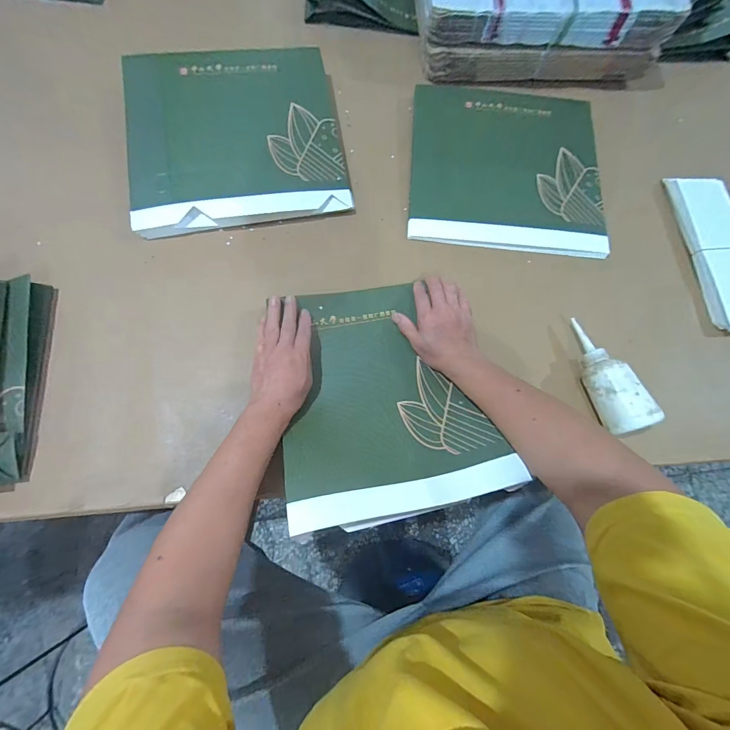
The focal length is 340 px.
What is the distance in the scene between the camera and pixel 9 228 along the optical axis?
1.622ft

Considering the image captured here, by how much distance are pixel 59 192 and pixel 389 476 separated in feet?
2.116

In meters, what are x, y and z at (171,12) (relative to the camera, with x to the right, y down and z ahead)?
(-0.364, -0.663, 0.641)

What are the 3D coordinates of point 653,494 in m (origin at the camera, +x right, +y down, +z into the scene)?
(0.212, 0.096, 0.251)

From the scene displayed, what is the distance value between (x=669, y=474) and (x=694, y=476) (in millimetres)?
74

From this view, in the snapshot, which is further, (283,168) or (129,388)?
(283,168)

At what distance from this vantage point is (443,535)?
3.390ft

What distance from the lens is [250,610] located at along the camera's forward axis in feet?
1.242

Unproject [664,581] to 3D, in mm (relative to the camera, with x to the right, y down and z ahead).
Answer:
(180, 130, 204)

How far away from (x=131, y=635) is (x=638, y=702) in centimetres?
32.5

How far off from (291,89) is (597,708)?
2.605 ft

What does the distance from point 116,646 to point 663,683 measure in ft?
1.158

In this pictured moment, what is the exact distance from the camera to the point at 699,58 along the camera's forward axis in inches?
26.36

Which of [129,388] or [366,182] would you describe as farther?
[366,182]

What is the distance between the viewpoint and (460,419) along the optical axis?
17.00 inches

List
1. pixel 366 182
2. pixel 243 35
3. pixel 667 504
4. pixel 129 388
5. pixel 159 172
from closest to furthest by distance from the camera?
pixel 667 504 → pixel 129 388 → pixel 159 172 → pixel 366 182 → pixel 243 35

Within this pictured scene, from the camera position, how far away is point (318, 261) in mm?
535

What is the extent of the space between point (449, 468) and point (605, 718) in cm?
23.6

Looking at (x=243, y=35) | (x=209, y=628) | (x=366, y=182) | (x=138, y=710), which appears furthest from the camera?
(x=243, y=35)

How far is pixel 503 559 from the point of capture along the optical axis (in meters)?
0.494

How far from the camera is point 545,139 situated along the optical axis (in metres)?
0.591

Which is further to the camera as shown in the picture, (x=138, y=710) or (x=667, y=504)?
(x=667, y=504)

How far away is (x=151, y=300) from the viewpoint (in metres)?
0.490
